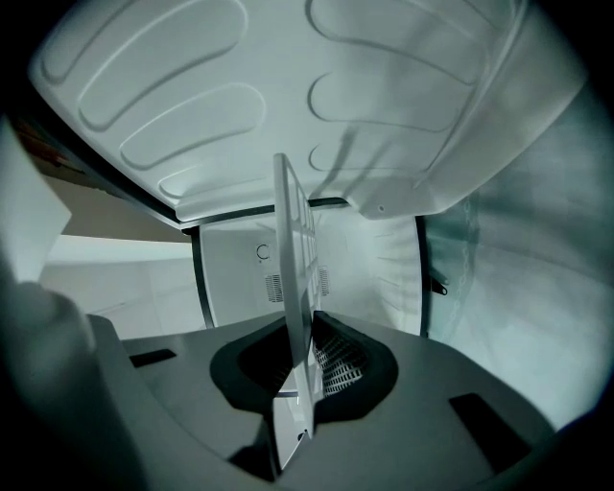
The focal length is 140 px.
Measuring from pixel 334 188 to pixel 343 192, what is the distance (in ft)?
0.040

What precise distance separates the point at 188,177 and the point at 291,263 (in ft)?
0.449

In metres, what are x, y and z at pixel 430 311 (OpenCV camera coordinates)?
(0.278, 0.157, 0.256)

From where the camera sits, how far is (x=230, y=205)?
15.5cm

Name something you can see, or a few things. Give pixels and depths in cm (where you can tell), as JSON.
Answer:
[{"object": "shelf", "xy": [293, 317], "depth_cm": 8.2}, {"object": "fridge door", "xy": [288, 96]}]

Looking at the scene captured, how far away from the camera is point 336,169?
14.6 cm

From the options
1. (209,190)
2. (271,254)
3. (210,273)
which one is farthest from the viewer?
(271,254)

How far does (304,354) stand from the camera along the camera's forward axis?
0.266ft

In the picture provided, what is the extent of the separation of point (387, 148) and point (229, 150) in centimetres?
14.5

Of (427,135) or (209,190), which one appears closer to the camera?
(427,135)

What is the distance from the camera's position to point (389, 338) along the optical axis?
6.3 centimetres

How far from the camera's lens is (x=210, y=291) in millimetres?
233

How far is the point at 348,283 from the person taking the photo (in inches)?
17.47

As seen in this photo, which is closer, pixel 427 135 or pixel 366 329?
pixel 366 329

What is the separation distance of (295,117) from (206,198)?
132 mm

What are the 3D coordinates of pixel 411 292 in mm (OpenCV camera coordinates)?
(235, 116, 284)

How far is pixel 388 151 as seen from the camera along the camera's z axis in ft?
0.405

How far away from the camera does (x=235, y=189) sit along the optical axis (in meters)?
0.147
